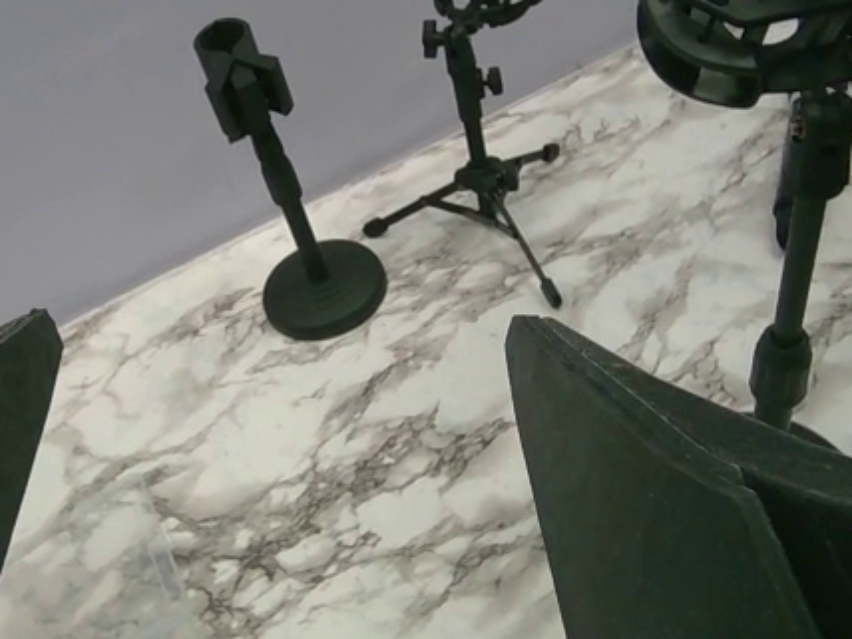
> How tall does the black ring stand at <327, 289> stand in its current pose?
23.9 centimeters
